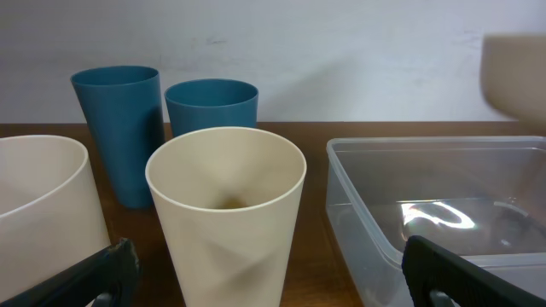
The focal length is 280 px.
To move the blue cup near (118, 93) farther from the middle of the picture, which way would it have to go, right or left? left
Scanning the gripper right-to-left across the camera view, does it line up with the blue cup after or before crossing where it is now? after
